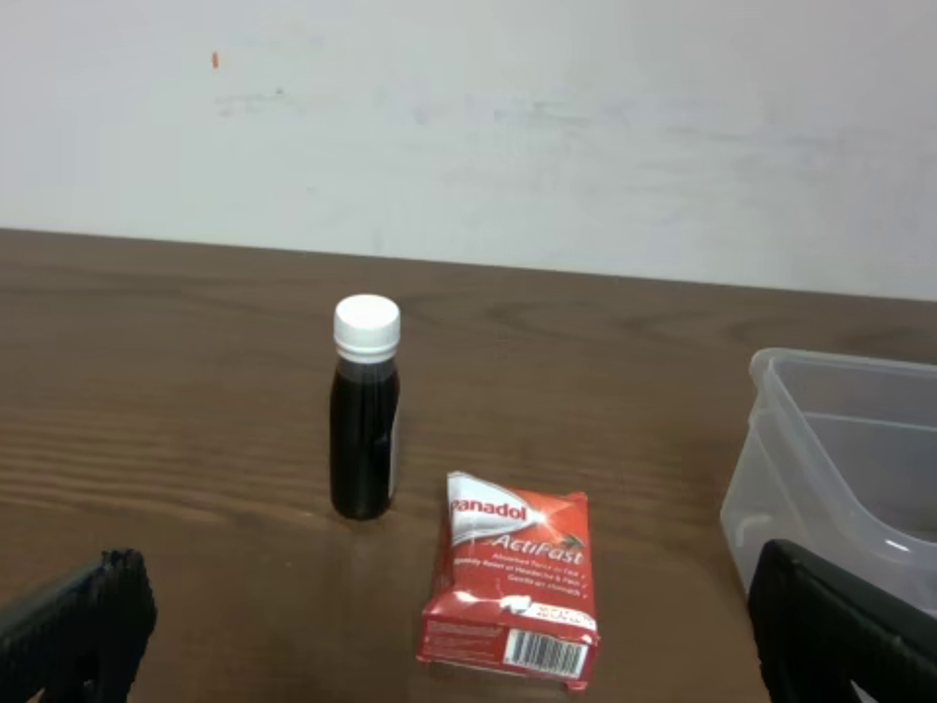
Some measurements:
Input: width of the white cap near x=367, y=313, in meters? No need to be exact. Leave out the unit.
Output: 0.03
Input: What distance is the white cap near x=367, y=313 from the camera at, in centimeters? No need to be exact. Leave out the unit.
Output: 28
